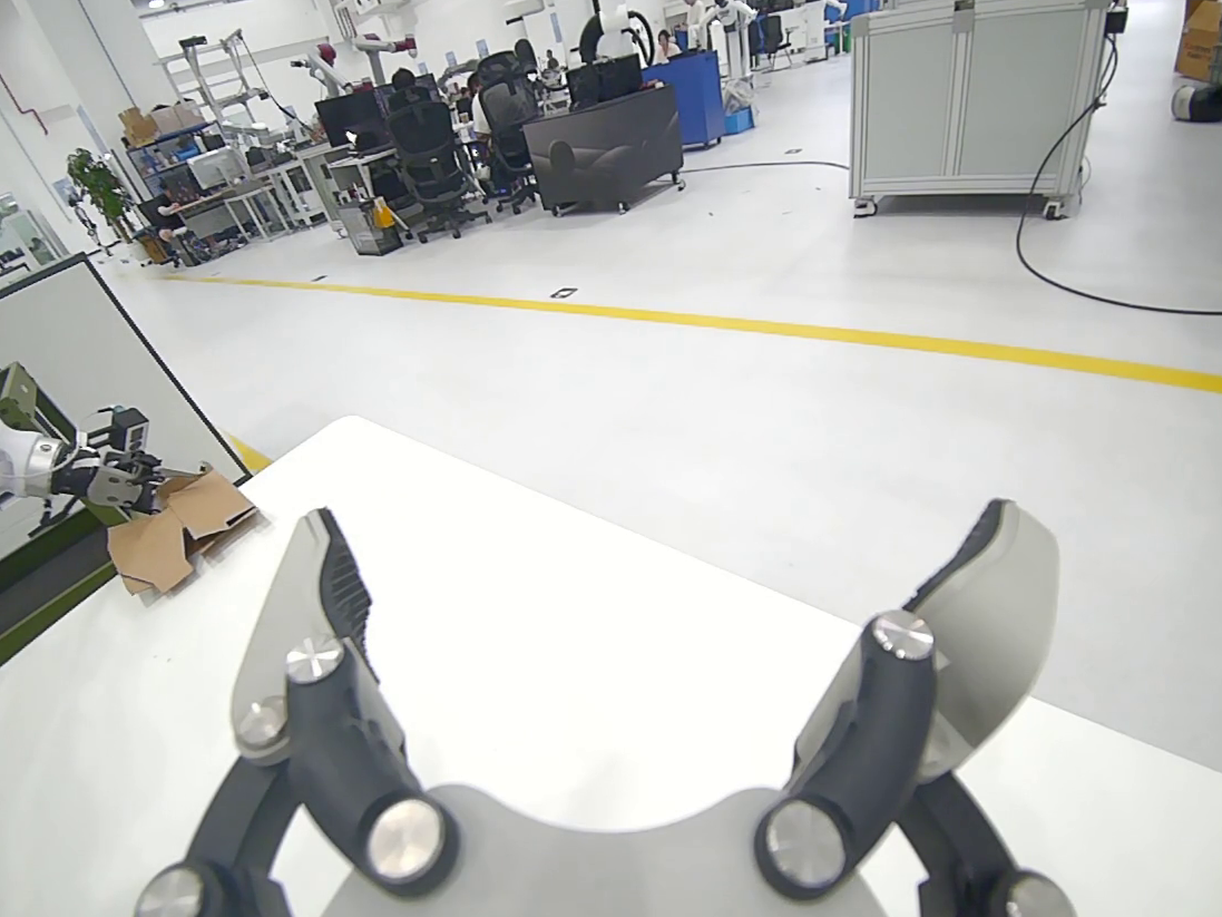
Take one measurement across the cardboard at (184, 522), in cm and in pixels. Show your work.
Actual size ≈ 14.8 cm
Edge pixels: (121, 575), (232, 484)
Size in pixels = sqrt((232 - 121)^2 + (575 - 484)^2) = 144 px
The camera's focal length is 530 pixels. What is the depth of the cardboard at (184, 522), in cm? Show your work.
Distance = focal length * actual size / size in pixels = 530 * 14.8 / 144 = 54.5 cm
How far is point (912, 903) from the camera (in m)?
0.241
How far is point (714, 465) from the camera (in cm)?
149.5
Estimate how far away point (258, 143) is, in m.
3.712
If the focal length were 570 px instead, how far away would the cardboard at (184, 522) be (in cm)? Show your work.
Distance = focal length * actual size / size in pixels = 570 * 14.8 / 144 = 58.6 cm
